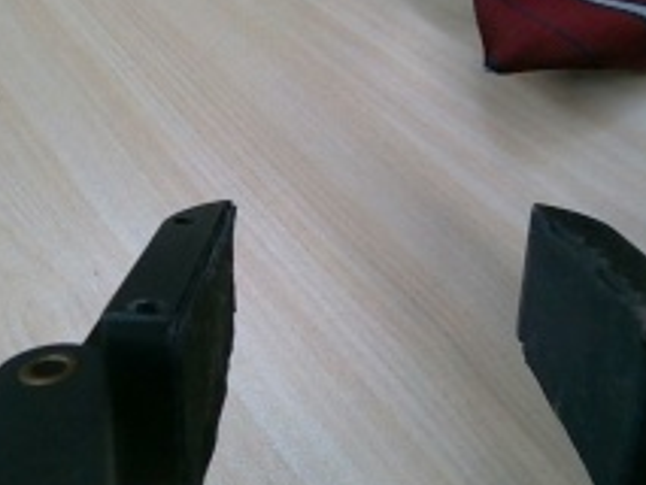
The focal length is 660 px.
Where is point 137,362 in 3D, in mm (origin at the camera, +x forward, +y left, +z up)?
(69, 19, -12)

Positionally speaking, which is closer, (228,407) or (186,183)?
(228,407)

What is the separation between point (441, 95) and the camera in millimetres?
179

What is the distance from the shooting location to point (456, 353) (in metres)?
0.16

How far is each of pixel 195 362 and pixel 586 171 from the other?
0.12 m

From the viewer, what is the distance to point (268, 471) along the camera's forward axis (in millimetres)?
167

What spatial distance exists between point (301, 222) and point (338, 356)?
3.8cm

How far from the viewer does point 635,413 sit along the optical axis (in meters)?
0.07

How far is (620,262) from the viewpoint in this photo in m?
0.08

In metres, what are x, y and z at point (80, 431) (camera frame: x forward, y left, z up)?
(0.059, 0.021, -0.017)

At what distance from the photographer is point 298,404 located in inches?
6.64

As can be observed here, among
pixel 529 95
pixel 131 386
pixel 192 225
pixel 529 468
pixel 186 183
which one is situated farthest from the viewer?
pixel 186 183

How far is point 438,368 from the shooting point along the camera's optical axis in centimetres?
16.1

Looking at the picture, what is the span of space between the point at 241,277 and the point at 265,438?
0.04 meters

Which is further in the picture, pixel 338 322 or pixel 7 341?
pixel 7 341

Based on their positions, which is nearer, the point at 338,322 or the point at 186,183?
the point at 338,322

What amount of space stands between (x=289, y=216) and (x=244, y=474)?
6.8 cm

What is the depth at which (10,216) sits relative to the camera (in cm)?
21.3

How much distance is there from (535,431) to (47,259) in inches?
5.84

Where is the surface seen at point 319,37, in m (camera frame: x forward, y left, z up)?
(0.195, 0.001, 0.062)

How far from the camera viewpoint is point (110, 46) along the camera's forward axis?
0.719 feet

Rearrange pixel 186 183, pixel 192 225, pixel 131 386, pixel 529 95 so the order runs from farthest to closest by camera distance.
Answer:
pixel 186 183
pixel 529 95
pixel 192 225
pixel 131 386
